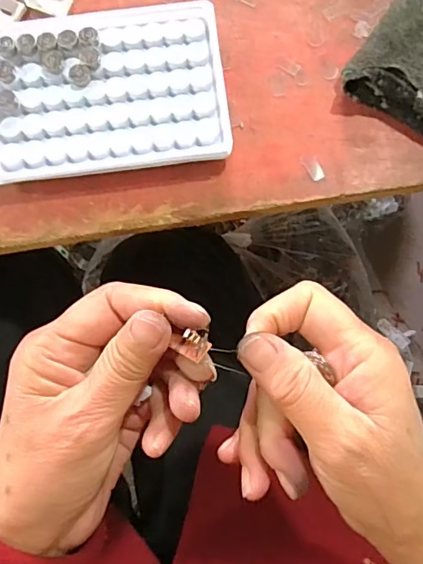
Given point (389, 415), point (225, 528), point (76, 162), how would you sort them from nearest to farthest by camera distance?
point (389, 415), point (76, 162), point (225, 528)

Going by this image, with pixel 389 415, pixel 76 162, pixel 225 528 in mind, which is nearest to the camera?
pixel 389 415

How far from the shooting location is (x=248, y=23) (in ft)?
0.943

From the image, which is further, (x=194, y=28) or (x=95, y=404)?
(x=194, y=28)

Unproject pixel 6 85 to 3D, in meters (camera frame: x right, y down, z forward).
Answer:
(-0.113, -0.108, 0.269)

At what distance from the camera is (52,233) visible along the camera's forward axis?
0.266m

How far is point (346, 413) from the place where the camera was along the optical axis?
19.7 cm

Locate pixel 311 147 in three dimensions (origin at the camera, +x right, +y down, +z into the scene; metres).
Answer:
(0.056, -0.076, 0.269)

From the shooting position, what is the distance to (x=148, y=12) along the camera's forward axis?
27.0 cm

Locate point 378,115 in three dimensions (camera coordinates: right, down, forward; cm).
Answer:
(9.5, -9.5, 27.1)

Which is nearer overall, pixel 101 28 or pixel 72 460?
pixel 72 460

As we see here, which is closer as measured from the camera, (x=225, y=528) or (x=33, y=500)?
(x=33, y=500)

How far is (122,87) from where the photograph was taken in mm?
266

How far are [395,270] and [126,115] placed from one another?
25.31 inches

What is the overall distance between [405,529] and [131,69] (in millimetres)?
260

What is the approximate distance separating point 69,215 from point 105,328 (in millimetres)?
86

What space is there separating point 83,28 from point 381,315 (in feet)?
2.168

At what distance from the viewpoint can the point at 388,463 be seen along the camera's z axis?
0.192 m

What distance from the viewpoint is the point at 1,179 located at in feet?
0.857

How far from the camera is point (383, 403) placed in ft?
0.642

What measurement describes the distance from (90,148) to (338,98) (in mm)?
142

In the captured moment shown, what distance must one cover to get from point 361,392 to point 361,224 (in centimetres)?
63.4

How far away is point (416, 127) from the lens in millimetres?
265
